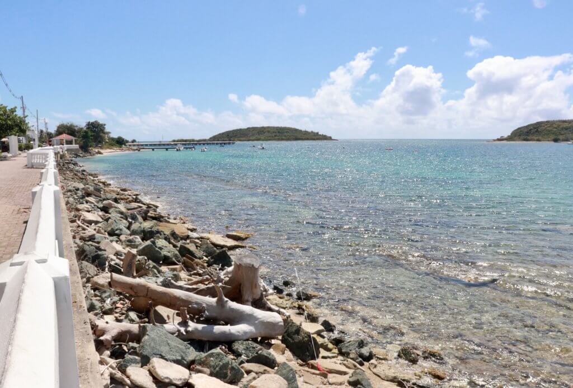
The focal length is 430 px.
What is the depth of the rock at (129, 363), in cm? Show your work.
Endpoints: (117, 366), (141, 358)
Real size ~ 26.9 cm
Size in pixels = sqrt((141 - 117)**2 + (366 - 358)**2) = 25 px
Depth = focal length * real size / size in pixels = 430 * 26.9 / 25 = 462.7 cm
